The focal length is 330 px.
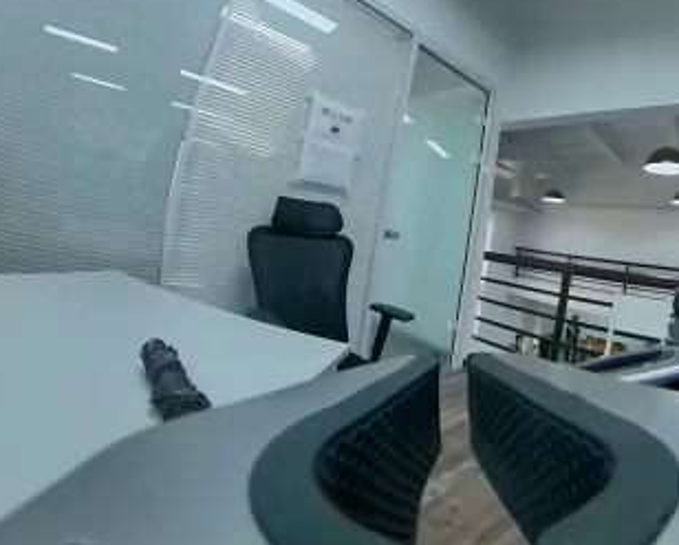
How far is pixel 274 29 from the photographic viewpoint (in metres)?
1.361

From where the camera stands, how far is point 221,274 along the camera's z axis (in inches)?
61.43

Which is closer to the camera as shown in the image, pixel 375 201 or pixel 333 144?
pixel 333 144

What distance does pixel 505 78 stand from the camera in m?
2.173

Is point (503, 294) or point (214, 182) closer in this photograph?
point (214, 182)

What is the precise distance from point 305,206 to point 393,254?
72.8 centimetres

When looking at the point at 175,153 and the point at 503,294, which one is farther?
the point at 503,294

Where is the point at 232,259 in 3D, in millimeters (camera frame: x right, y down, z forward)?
(-481, -51, 1566)

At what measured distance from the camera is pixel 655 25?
112.0 cm

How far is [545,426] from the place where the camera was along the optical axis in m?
0.070

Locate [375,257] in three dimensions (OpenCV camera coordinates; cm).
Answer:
(20.7, -8.6, 195.6)

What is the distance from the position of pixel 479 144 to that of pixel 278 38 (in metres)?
1.653

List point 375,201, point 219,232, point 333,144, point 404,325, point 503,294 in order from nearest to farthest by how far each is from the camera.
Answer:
1. point 219,232
2. point 333,144
3. point 375,201
4. point 404,325
5. point 503,294

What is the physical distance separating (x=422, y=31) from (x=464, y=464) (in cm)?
249.0

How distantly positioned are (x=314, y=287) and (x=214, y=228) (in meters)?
0.504

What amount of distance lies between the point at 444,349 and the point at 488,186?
132.3 cm

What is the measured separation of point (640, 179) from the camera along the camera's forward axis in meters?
3.007

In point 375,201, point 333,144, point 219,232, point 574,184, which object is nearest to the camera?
point 219,232

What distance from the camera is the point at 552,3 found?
1744mm

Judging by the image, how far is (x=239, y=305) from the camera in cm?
162.6

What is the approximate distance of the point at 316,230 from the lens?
1.570m

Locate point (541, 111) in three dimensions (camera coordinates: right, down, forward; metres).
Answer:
(1.452, -1.172, 1.942)

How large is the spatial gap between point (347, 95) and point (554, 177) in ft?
12.054
